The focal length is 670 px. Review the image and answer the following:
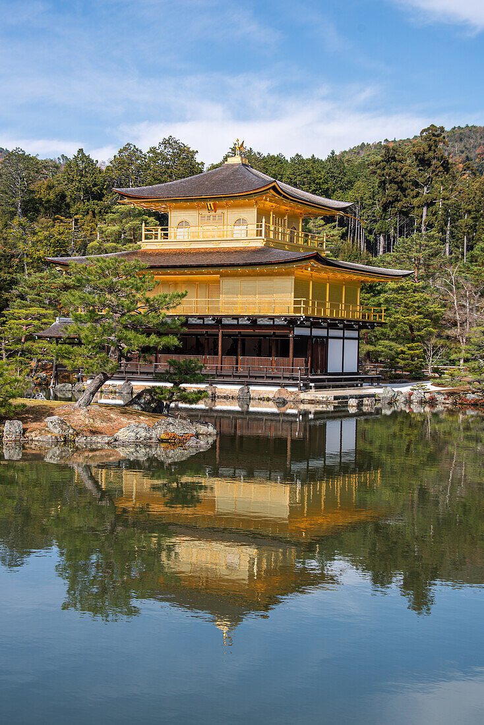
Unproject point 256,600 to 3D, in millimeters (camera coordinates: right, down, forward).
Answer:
(174, 2923, 8258)

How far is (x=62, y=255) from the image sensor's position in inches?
2266

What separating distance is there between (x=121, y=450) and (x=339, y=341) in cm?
2428

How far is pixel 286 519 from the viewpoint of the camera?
1181cm

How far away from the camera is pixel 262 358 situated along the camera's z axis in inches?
1503

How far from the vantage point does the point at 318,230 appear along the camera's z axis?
236 feet

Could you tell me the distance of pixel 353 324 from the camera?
41.3m

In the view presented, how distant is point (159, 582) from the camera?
28.7 feet

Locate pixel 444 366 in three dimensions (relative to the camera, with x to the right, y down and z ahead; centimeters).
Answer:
(1321, 28, 4403)

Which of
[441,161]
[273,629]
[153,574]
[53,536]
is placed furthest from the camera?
[441,161]

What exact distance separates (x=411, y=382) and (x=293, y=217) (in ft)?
44.0

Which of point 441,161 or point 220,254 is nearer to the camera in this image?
point 220,254

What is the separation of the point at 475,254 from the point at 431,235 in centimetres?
665

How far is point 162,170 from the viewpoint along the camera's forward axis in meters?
70.9

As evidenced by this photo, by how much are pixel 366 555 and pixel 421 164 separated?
76622 millimetres

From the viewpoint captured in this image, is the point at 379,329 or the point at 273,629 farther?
the point at 379,329

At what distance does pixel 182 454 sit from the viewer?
18.2 m

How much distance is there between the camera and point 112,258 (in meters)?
20.9

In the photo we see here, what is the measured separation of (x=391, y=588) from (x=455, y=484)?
6.76m

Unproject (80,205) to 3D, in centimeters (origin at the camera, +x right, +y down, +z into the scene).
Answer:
(-1696, -1641, 7056)

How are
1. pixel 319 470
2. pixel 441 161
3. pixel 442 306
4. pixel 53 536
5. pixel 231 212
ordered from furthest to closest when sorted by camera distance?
pixel 441 161 → pixel 442 306 → pixel 231 212 → pixel 319 470 → pixel 53 536

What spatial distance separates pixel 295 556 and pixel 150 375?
98.0ft

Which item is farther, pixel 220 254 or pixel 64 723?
pixel 220 254
